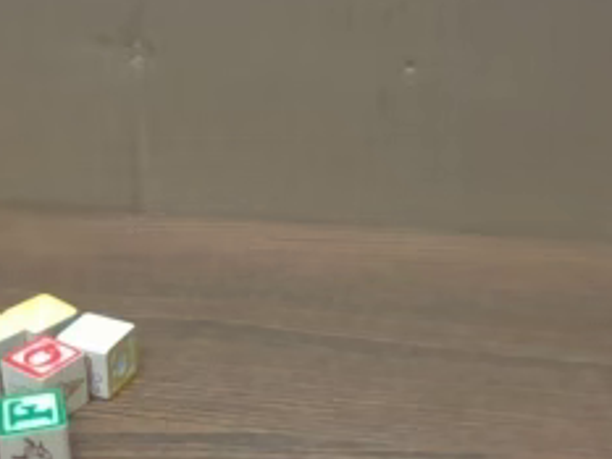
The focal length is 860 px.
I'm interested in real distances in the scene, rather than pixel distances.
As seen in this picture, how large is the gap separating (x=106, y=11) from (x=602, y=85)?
13.38 inches

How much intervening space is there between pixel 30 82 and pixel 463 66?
0.308 metres

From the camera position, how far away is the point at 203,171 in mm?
627

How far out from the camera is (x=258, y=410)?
16.60 inches

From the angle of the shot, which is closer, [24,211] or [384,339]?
[384,339]

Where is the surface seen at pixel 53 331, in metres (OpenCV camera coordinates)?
(-0.130, 0.053, 0.428)

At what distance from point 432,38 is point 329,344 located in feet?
0.742

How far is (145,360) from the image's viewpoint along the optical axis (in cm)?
46.0

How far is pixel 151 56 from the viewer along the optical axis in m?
0.597

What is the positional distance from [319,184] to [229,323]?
162 millimetres

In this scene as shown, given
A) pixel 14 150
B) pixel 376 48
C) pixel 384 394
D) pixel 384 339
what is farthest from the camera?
pixel 14 150

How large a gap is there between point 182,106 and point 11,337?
0.245 meters

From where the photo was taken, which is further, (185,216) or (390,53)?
(185,216)

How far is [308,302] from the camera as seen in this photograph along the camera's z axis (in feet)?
1.723

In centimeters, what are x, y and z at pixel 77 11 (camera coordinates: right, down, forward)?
(-16.1, -15.3, 58.9)

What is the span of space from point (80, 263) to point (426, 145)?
253mm

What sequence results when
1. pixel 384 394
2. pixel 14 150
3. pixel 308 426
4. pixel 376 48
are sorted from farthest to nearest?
pixel 14 150 → pixel 376 48 → pixel 384 394 → pixel 308 426

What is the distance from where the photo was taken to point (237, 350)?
0.472 m

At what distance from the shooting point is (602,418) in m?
0.430

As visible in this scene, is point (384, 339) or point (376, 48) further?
point (376, 48)

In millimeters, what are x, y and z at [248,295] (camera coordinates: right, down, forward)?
(-37, 41, 530)

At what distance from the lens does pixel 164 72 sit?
0.601 metres

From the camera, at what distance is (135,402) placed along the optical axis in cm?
42.4
